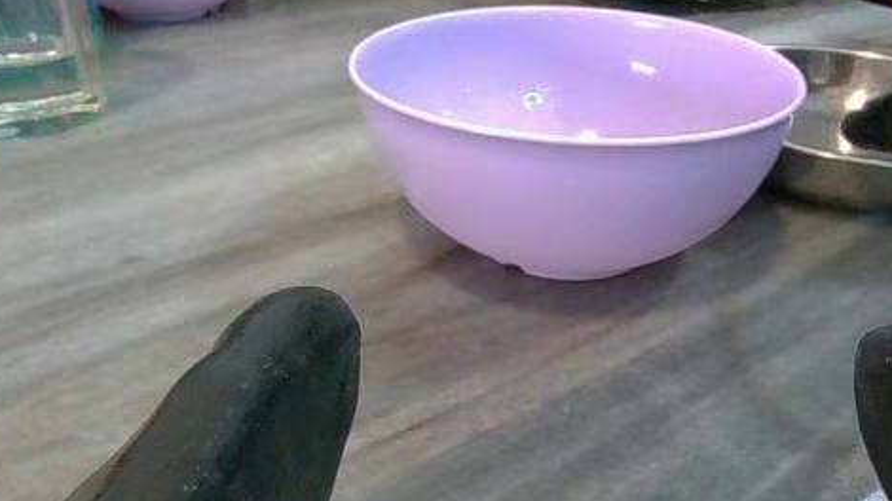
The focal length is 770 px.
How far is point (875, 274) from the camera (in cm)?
26.9
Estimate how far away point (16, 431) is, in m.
0.18
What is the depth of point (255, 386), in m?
0.07
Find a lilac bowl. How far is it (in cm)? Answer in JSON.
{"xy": [579, 143], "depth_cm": 18.5}
